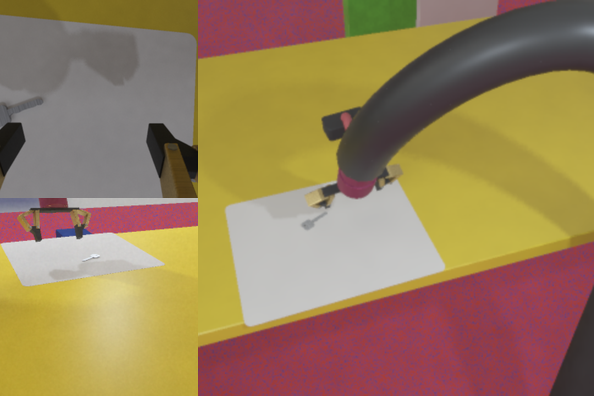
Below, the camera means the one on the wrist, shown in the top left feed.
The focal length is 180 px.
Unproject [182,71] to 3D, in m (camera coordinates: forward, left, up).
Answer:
(0.170, -0.081, 0.026)

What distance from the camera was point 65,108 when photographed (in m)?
0.162

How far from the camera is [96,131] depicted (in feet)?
0.532

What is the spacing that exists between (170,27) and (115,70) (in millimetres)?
71

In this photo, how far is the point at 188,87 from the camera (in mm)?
170

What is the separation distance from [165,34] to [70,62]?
0.096 meters

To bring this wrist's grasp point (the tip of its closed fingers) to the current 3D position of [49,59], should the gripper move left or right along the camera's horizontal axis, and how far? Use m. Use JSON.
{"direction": "left", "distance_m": 0.037}

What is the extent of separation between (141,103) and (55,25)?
11.1cm

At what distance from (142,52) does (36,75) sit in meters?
0.103

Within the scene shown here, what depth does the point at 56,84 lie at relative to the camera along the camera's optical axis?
0.536 ft

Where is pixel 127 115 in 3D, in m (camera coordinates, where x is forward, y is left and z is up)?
(0.165, -0.026, -0.015)

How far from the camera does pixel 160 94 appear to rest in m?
0.168

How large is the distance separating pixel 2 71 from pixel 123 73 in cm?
11.3

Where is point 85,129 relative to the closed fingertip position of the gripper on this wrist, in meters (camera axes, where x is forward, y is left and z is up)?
(0.047, 0.003, -0.006)

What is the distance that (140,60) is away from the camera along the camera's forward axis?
169mm

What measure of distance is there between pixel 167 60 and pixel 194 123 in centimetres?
6.6

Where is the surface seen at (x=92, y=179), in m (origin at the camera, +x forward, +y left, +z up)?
(0.159, 0.005, -0.073)

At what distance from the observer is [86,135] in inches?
6.36

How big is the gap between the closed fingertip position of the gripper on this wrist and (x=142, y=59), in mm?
96

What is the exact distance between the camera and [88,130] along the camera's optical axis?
0.162 m

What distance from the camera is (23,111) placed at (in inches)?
6.31
